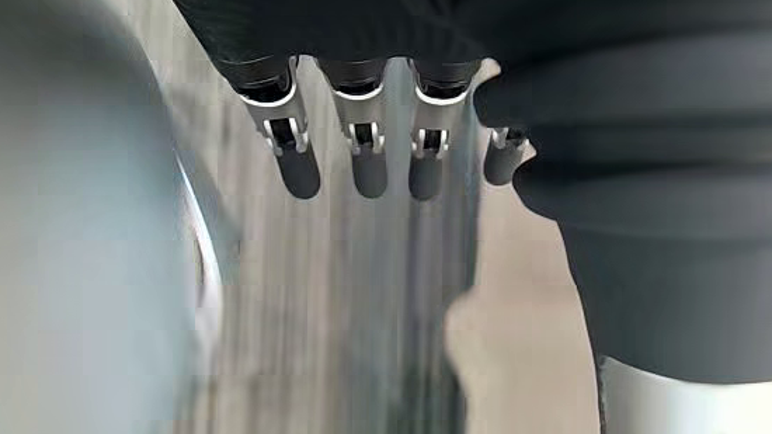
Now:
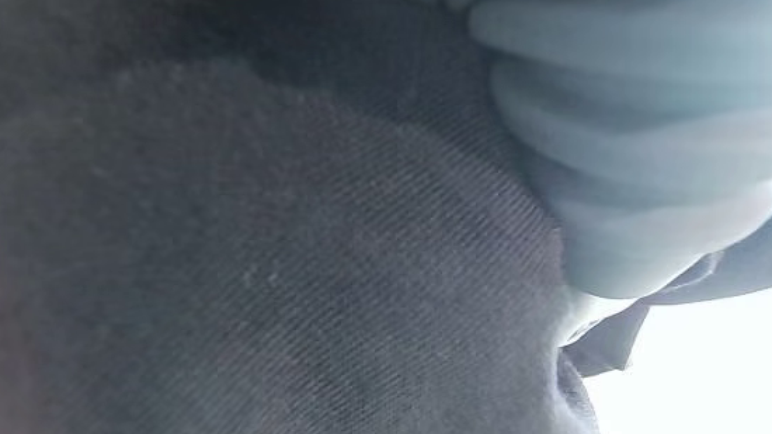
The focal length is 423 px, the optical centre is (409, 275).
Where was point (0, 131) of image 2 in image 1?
out of view
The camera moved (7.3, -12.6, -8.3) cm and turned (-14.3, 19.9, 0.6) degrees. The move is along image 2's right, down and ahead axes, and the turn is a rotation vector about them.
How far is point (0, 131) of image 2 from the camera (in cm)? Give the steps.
Same point in image 1: out of view, so can't triangulate
Depth ≈ 5.8 cm
